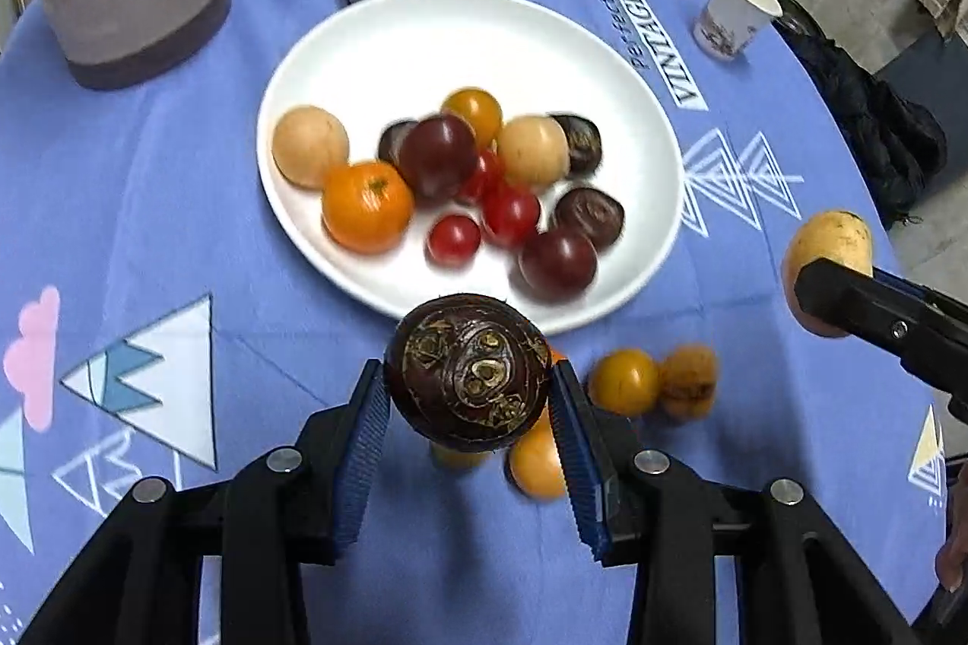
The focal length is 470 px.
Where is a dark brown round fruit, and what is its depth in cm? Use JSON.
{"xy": [468, 372], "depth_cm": 10.8}
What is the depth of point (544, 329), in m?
0.213
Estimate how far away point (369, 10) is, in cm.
29.1
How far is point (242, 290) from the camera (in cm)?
23.1
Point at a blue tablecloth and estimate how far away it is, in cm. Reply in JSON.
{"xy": [88, 193], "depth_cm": 23.3}
